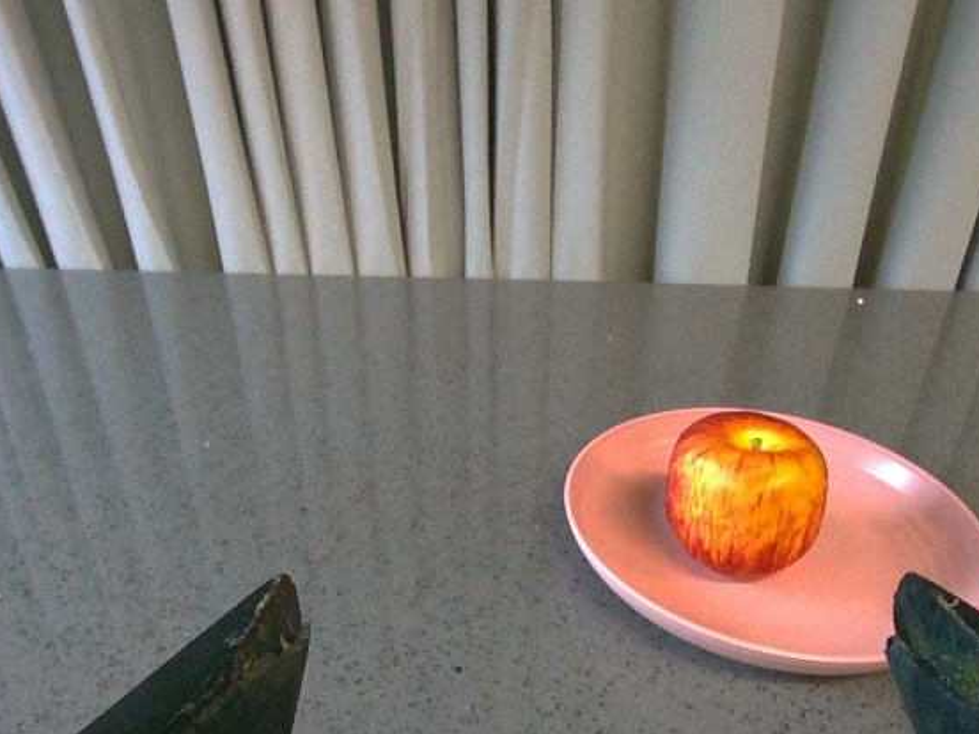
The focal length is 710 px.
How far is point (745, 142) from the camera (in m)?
0.657
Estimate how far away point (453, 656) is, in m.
0.291
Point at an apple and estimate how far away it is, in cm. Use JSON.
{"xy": [747, 474], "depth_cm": 29.1}
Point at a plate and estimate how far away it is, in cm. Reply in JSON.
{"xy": [818, 616], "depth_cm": 30.9}
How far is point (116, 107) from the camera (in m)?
0.661
